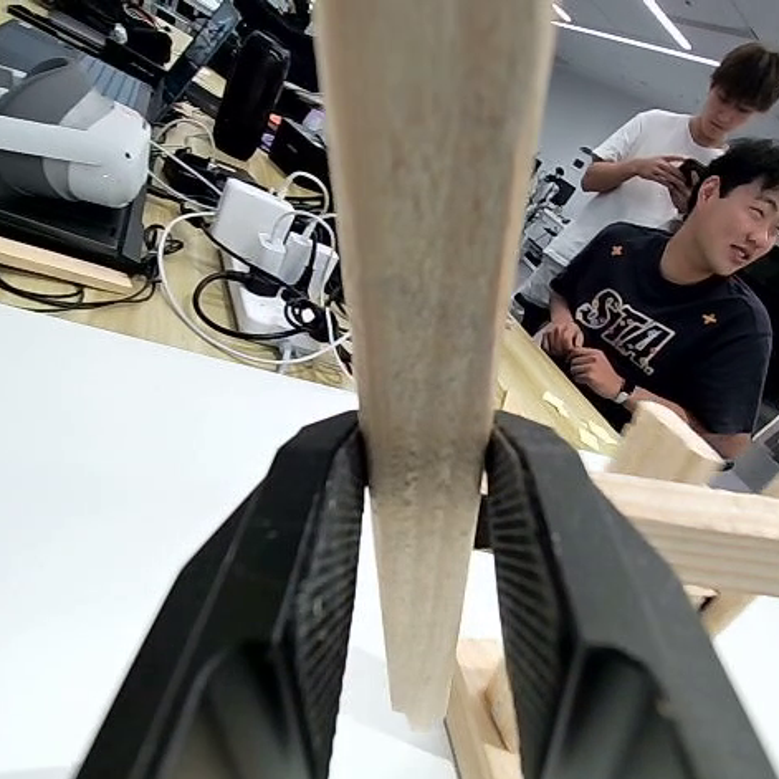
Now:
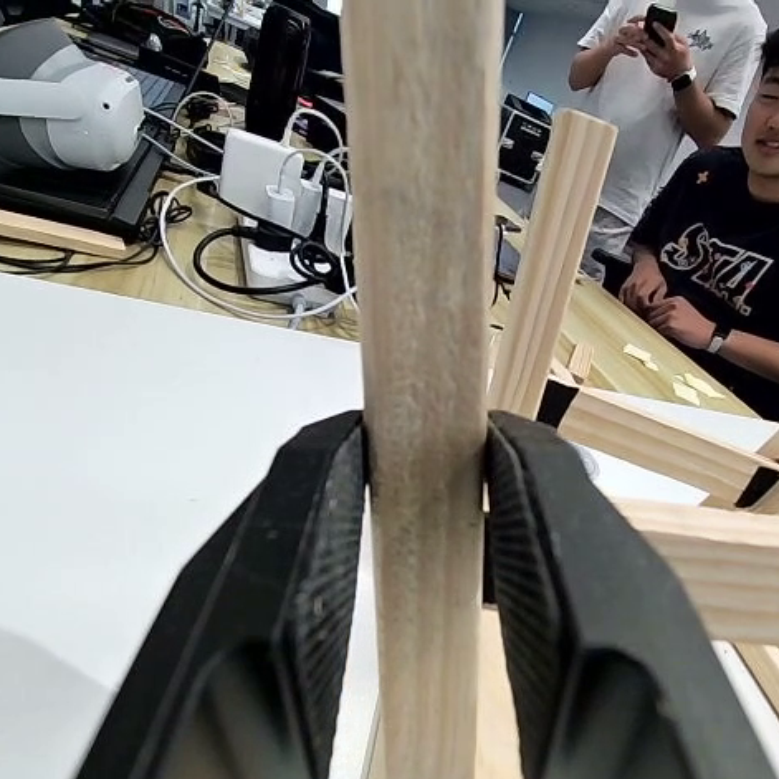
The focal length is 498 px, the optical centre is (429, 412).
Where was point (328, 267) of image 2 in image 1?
[312, 316]
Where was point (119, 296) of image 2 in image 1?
[129, 337]
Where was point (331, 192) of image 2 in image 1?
[319, 248]
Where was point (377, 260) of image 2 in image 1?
moved
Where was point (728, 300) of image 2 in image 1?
[634, 359]
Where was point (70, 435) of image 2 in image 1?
[123, 478]
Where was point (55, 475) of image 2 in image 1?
[119, 514]
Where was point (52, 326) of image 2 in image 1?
[85, 369]
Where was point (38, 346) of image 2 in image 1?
[79, 390]
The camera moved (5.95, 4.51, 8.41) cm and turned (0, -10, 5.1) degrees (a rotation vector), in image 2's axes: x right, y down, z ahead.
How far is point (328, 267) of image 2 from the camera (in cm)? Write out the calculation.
Match in image 1: (312, 316)
Lens distortion: small
Corrected for the turn = (312, 316) rotated by (0, 10, -5.1) degrees = (393, 325)
Shift in x = 393 - 328 = 65 px
Pixels from centre = 393 - 429 = -36 px
Depth = (focal length · move right - pixels from centre · move ahead) / shift = (498 · 5.95 - (-36) · 8.41) / 65 = (2963.1 - (-302.76)) / 65 = 3265.86 / 65 = 50.2 cm
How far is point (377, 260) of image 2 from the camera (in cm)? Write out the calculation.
Match in image 1: it moved, so can't triangulate
Depth ≈ 7.9 cm
